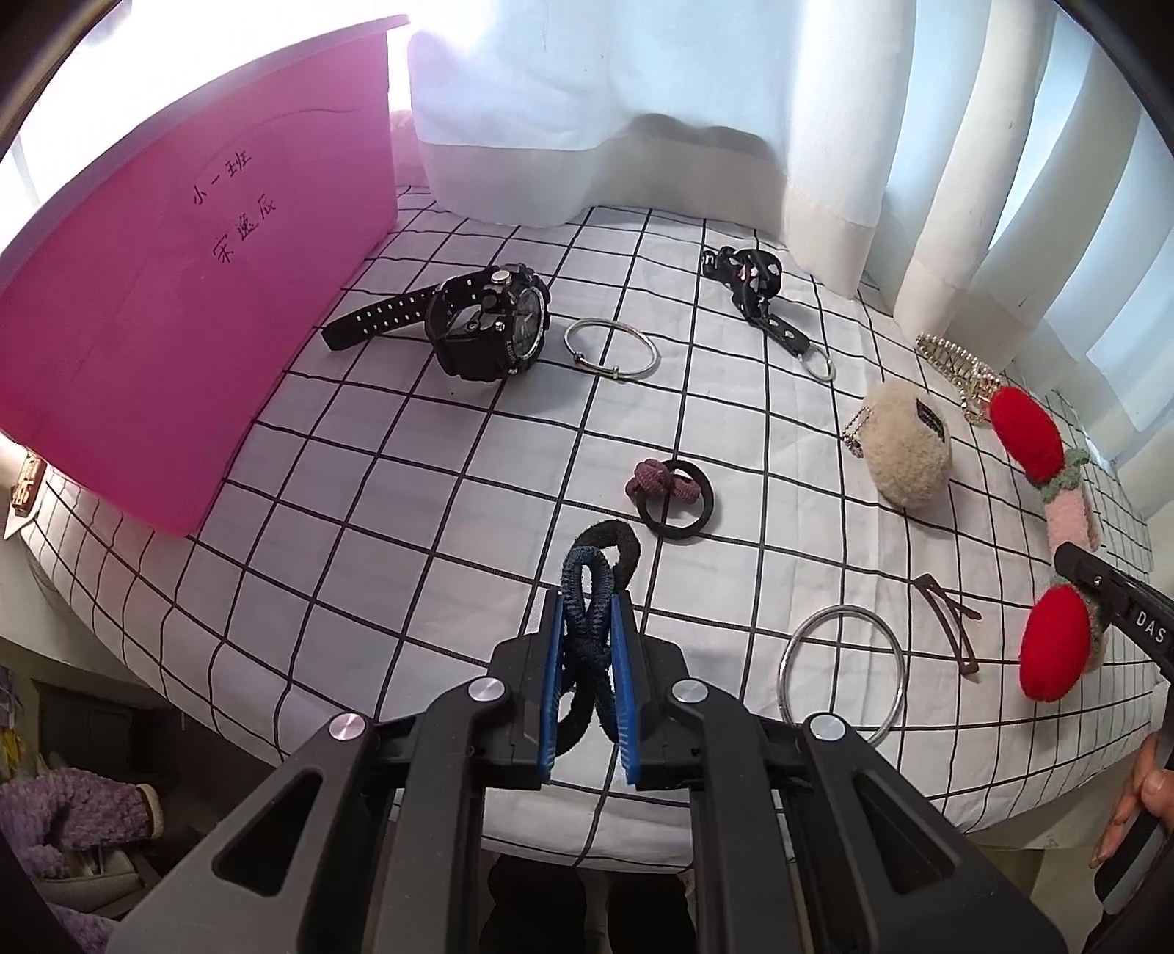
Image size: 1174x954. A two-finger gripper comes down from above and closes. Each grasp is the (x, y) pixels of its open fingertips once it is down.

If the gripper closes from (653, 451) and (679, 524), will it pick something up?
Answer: Yes

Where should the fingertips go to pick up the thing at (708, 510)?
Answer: [[652, 448], [682, 528]]

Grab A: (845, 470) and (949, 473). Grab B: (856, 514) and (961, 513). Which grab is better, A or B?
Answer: A

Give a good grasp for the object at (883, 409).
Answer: [[845, 393], [939, 514]]

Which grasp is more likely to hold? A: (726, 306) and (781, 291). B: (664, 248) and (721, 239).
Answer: A

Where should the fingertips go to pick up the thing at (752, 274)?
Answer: [[724, 304], [784, 292]]

